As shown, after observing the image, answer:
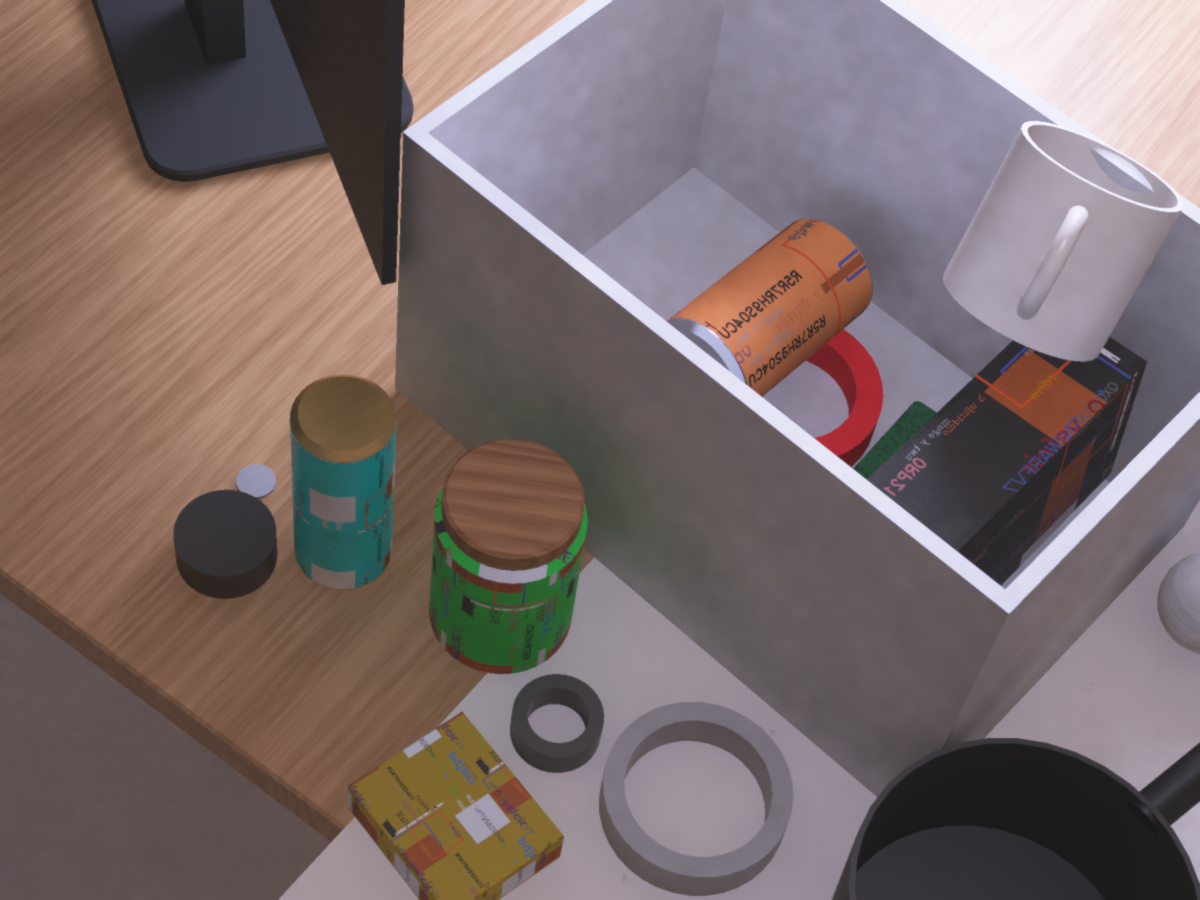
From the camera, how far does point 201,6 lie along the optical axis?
1.367 metres

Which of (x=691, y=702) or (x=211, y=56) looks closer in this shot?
(x=691, y=702)

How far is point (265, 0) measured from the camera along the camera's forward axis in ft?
4.721

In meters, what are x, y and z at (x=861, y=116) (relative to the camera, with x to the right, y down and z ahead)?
(0.147, -0.187, 1.261)

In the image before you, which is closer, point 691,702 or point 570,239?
point 691,702

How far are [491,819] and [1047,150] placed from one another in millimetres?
441

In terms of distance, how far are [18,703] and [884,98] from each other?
3.802 feet

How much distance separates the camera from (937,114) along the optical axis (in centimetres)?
121.5

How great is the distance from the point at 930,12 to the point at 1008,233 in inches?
17.58

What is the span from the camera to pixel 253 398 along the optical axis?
1280 mm

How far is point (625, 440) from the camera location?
44.85 inches

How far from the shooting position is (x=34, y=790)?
6.624ft

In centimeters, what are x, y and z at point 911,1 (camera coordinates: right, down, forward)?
(20.9, -30.1, 150.8)

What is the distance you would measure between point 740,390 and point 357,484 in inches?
8.27

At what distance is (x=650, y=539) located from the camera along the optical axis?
1.184 metres

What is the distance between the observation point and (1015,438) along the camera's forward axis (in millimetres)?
1135

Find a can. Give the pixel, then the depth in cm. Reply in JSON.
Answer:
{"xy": [343, 480], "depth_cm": 112.2}
